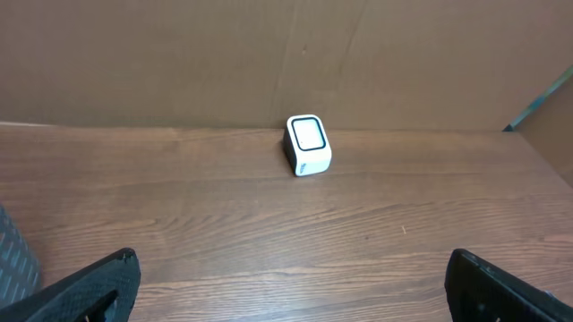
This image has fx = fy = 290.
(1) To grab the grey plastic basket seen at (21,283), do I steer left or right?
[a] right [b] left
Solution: b
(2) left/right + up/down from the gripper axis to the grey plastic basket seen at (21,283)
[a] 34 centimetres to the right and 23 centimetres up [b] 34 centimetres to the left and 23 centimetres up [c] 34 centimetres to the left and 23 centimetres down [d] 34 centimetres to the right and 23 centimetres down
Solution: c
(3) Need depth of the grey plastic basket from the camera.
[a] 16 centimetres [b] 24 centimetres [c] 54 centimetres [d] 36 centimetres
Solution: d
